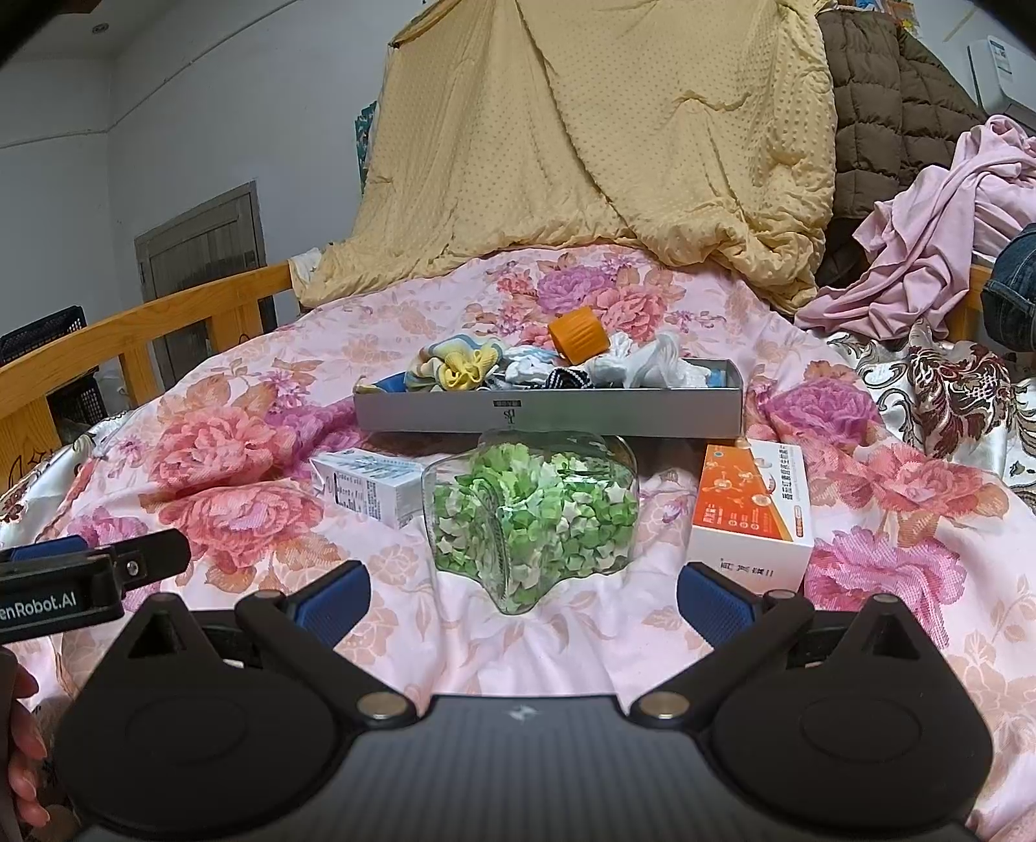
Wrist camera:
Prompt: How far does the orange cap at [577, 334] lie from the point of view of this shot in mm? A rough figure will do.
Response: approximately 406mm

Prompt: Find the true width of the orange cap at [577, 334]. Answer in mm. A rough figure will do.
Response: approximately 46mm

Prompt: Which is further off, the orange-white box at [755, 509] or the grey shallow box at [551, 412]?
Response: the grey shallow box

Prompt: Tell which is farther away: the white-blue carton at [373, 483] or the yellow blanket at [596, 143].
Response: the yellow blanket

